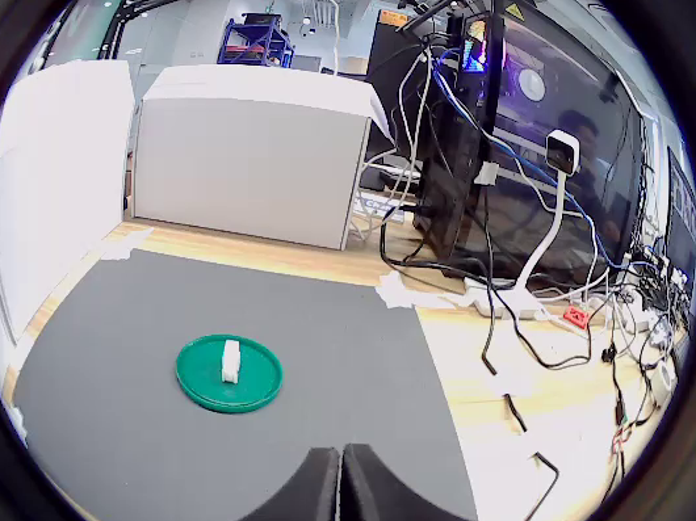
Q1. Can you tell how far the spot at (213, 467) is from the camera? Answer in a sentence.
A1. From the lens, the spot at (213, 467) is about 17.8 cm away.

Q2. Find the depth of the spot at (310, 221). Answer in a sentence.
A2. The estimated depth of the spot at (310, 221) from the camera is 49.9 cm.

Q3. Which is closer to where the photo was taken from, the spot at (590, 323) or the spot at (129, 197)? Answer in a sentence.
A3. Comparing how far the spot at (590, 323) and the spot at (129, 197) are from the camera, the nearer is the spot at (590, 323).

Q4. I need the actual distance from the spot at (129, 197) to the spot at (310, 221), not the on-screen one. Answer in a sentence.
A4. A string stretched from the spot at (129, 197) to the spot at (310, 221) would measure 32.7 cm.

